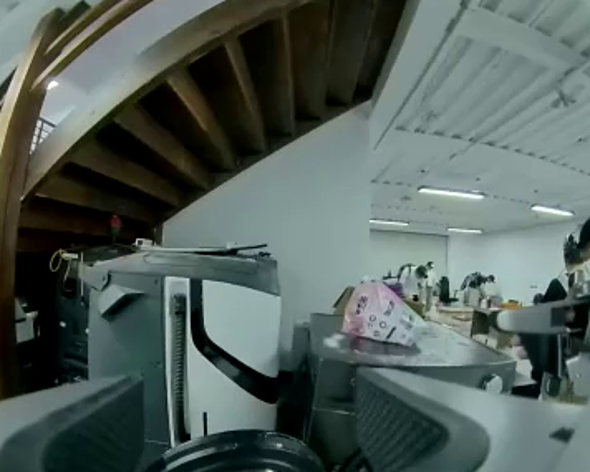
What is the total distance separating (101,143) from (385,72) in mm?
1880

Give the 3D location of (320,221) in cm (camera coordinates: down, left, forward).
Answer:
(-12.2, -21.1, 205.4)

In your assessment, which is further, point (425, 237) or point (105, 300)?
point (425, 237)

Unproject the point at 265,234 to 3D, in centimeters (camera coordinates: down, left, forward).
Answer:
(-1.4, 23.1, 200.0)

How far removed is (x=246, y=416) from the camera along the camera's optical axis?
26.02 inches

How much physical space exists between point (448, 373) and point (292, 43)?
1.561 m

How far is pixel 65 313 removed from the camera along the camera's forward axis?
43.00 inches

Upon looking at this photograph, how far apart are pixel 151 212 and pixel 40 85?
1.274 metres

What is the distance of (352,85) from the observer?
5.703 feet

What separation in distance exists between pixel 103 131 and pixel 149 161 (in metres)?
0.406

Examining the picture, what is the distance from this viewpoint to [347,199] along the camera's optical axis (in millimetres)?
2090

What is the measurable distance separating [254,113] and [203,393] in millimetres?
1472

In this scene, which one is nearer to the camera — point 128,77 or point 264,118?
point 128,77

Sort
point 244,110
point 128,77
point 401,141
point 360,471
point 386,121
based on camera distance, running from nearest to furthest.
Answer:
point 360,471
point 128,77
point 244,110
point 386,121
point 401,141

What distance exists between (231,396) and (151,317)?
34.4 centimetres

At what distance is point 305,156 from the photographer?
204.8cm

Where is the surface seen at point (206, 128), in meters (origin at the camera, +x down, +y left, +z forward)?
(-0.613, 0.478, 1.280)

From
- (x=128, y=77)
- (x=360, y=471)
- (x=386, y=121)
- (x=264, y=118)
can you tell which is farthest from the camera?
(x=386, y=121)

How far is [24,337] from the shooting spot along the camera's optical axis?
0.841 metres

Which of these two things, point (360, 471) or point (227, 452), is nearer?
point (227, 452)

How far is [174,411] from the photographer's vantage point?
1.950 ft

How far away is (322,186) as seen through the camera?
2062mm

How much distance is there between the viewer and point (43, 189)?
32.64 inches
